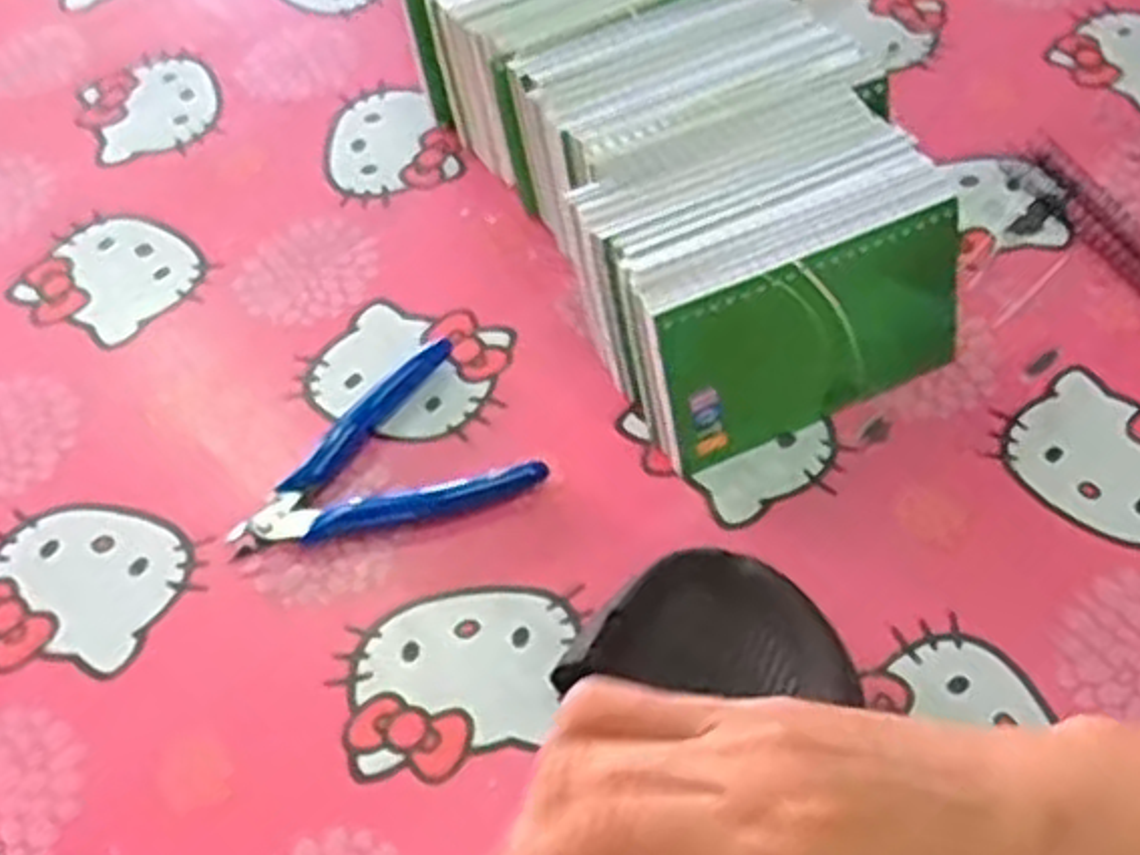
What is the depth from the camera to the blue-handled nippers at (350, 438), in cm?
48.1
